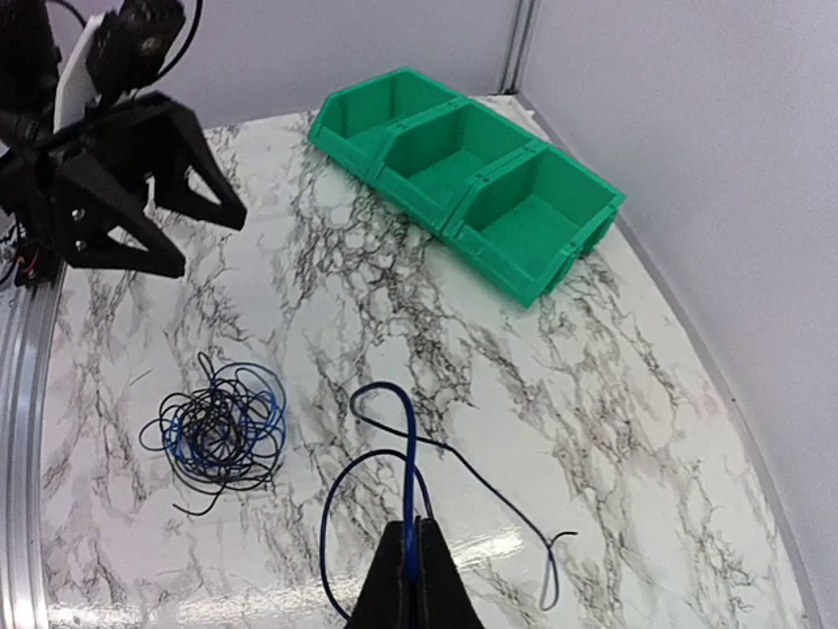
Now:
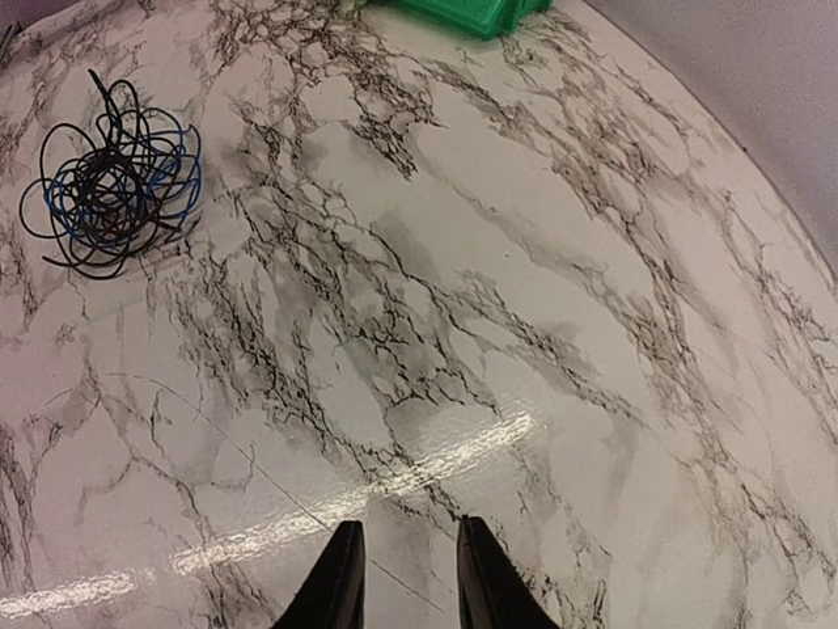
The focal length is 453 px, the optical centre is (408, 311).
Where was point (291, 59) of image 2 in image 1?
[361, 306]
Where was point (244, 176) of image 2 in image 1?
[317, 431]
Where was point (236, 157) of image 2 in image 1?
[312, 411]
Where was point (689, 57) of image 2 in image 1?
[704, 311]
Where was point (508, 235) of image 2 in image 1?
[505, 512]
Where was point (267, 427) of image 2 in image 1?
[324, 626]
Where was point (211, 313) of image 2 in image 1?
[290, 543]
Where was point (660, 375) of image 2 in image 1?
[591, 618]
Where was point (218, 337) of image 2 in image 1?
[294, 561]
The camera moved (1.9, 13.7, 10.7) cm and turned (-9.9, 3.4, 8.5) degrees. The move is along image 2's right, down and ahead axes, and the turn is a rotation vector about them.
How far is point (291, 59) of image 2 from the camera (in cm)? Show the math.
Match in image 1: (361, 306)
Lens distortion: too large to triangulate
Depth: about 32.9 cm
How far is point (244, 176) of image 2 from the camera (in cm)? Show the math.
Match in image 1: (317, 431)
Lens distortion: too large to triangulate
Depth: about 27.2 cm
